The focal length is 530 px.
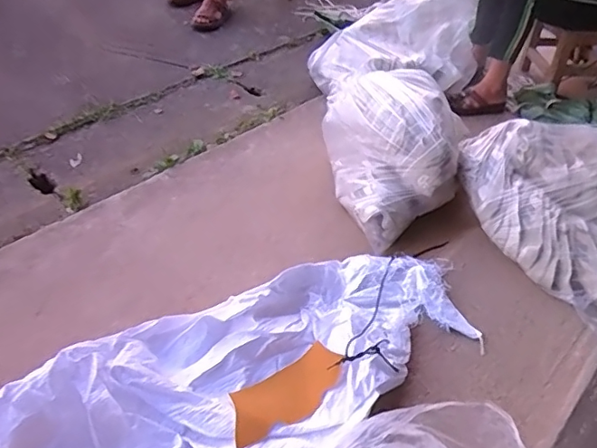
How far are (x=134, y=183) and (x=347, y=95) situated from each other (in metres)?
0.651

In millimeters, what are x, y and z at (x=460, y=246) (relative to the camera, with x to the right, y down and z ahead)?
(411, 57, 1322)

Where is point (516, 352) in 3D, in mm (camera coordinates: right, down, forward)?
(458, 270, 1099)

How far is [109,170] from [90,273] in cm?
45.6

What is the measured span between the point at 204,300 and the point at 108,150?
28.89 inches

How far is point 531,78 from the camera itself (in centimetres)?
213.7

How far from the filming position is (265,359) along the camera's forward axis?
105.4cm

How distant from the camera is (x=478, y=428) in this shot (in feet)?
2.654

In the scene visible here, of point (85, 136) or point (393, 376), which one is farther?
point (85, 136)

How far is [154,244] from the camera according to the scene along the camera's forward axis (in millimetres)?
1315

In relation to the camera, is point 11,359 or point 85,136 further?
point 85,136

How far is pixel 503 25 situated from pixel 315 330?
1.284 m

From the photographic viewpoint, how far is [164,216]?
4.609 ft

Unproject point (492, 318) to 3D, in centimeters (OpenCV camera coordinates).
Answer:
(43.0, 20.9, 115.9)

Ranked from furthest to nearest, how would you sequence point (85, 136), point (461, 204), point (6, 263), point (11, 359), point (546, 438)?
point (85, 136), point (461, 204), point (6, 263), point (11, 359), point (546, 438)

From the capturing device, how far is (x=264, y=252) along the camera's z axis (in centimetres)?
130.0

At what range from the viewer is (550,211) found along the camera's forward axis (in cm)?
119.5

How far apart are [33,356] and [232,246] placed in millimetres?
470

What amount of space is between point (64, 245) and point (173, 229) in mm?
253

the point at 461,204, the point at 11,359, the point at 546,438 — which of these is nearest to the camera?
the point at 546,438

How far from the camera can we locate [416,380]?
3.373ft

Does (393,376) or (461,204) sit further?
(461,204)

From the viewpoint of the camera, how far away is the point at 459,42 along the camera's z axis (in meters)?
1.976
